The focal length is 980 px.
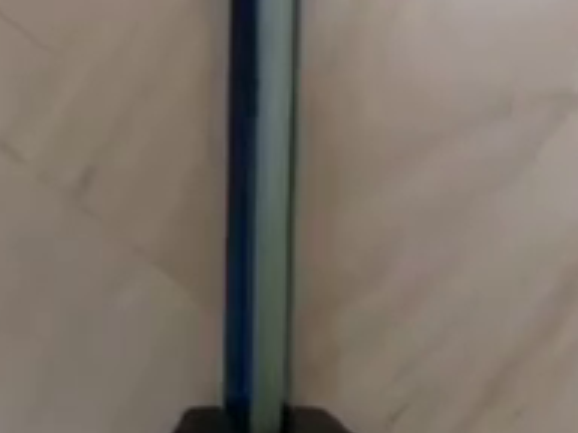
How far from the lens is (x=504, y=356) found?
0.350 ft

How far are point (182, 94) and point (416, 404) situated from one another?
0.041 m

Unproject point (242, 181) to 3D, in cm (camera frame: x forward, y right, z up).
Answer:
(9.9, -0.5, 0.3)

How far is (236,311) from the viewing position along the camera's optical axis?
10.1 cm

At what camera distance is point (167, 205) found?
0.321 ft

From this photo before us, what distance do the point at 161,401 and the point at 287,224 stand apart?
0.023 m

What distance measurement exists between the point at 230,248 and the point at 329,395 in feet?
0.063

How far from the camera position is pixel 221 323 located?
101mm

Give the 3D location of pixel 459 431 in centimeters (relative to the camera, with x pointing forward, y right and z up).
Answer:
(10.7, 1.8, -2.3)

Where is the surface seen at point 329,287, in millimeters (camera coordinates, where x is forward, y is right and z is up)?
(102, 4, -7)

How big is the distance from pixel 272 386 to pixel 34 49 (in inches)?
1.65

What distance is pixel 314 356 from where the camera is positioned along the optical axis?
103 millimetres

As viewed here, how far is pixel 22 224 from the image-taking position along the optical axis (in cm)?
9.5

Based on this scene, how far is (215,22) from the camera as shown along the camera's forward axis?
0.096m

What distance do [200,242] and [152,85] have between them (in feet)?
0.054

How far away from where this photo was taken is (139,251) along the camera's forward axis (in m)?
0.098

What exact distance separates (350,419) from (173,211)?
0.029 metres

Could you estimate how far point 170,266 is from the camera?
0.324 ft
